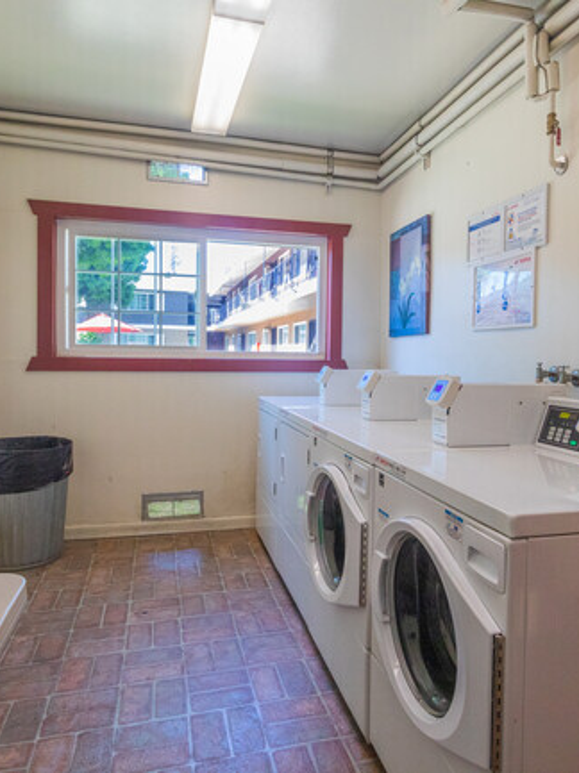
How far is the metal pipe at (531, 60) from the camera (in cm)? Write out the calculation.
Edges: (530, 21), (533, 99)
Real size ~ 30.3 cm
Apparent size = sqrt((533 - 530)**2 + (99 - 21)**2) = 78 px
Focal length ~ 520 px
Depth = focal length * real size / apparent size = 520 * 30.3 / 78 = 202.0 cm
